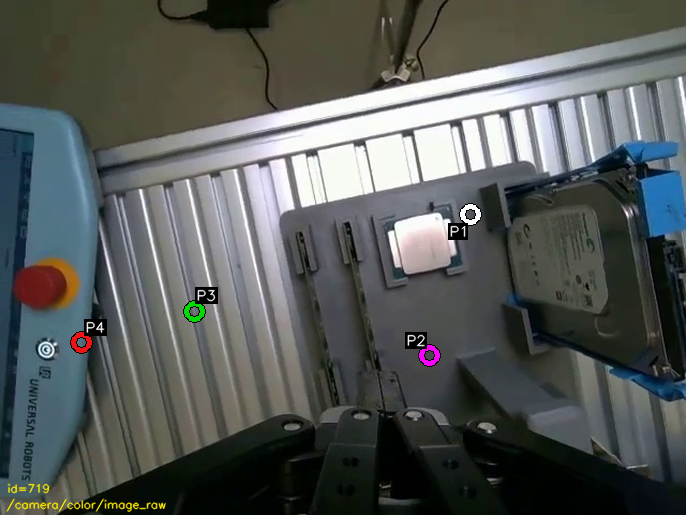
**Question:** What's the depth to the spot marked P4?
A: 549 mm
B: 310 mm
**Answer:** B: 310 mm

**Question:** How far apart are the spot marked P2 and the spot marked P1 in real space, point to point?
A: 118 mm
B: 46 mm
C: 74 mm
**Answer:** A: 118 mm

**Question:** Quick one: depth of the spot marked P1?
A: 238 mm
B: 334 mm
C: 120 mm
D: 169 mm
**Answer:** B: 334 mm

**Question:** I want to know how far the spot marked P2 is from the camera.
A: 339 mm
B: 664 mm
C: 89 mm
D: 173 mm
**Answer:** A: 339 mm

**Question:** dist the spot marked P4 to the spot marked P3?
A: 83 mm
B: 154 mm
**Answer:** A: 83 mm

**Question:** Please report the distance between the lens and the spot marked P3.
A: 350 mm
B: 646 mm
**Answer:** A: 350 mm

